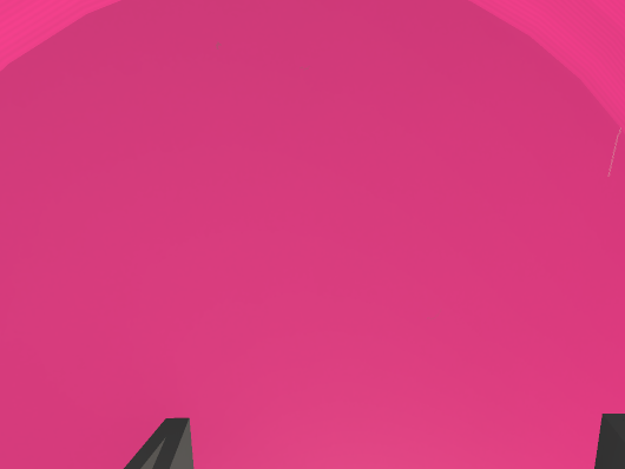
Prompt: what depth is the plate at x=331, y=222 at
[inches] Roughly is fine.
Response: 4 inches

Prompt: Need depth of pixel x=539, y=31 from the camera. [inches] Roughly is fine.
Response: 5 inches

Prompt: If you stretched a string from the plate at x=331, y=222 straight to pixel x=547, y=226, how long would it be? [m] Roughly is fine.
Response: 0.04 meters

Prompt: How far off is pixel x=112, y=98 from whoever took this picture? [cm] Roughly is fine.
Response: 10 centimeters

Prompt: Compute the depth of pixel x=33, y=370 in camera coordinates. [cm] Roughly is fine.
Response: 10 centimeters

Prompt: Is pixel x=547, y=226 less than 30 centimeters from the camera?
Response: Yes

